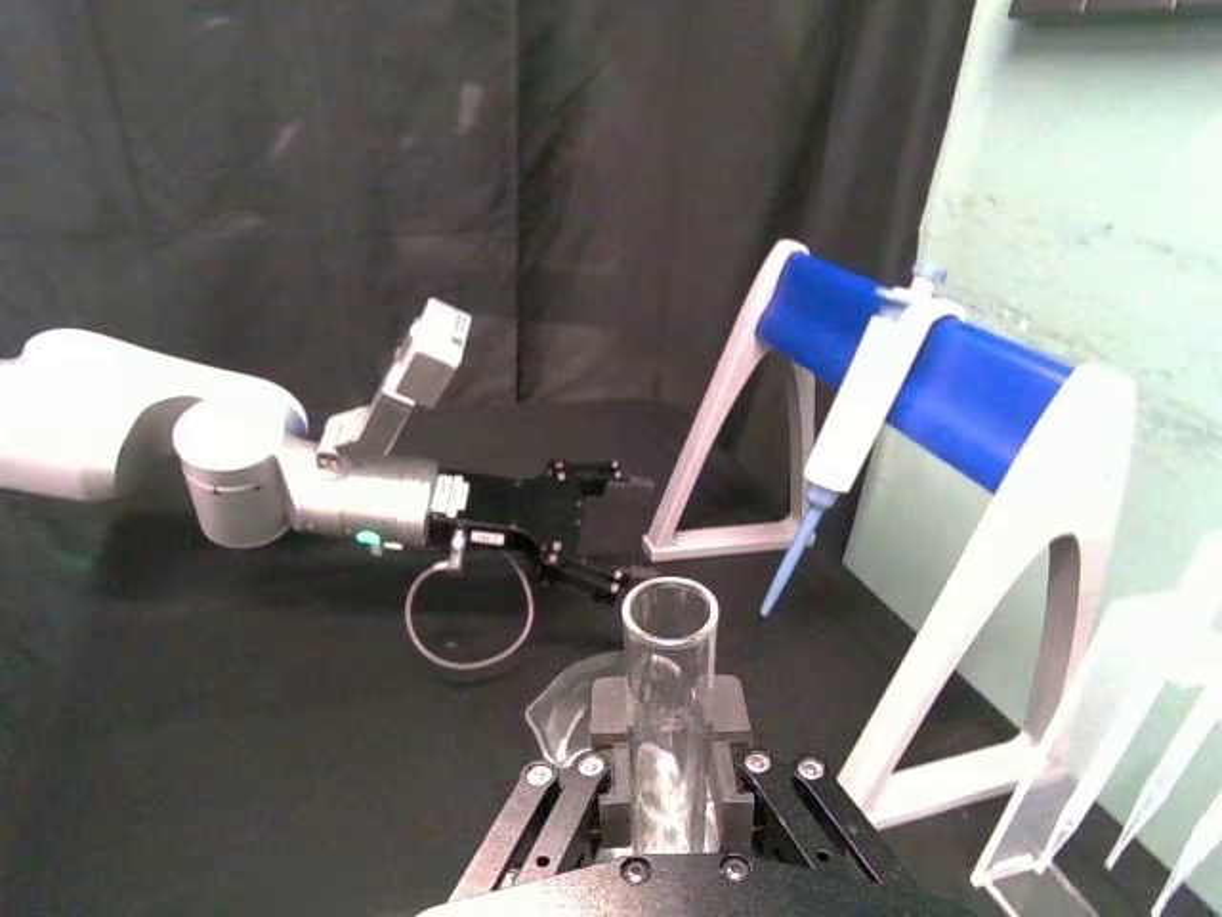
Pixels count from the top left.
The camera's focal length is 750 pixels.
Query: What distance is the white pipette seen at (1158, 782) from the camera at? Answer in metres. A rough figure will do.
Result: ~0.33 meters
